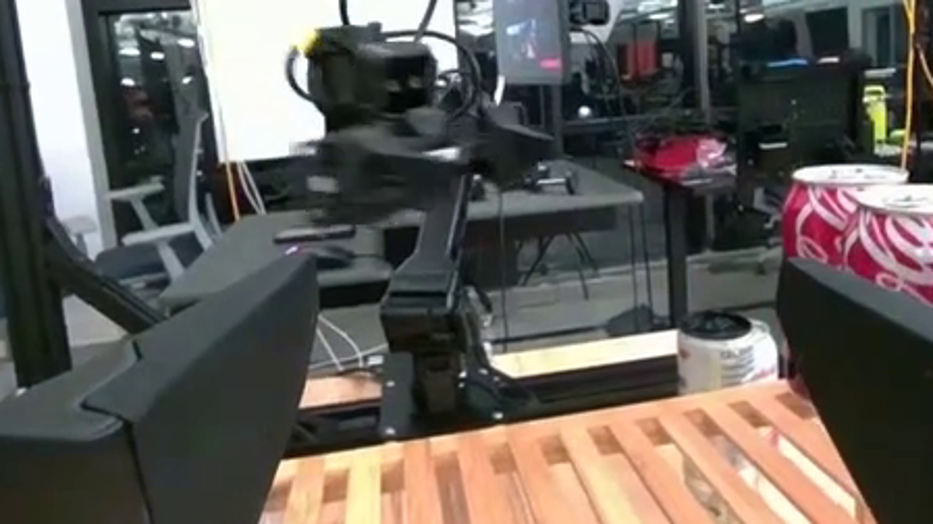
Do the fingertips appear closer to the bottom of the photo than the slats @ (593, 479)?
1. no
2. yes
1

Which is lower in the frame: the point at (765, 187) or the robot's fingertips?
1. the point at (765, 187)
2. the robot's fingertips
2

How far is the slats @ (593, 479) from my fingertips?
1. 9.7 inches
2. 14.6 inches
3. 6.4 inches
1

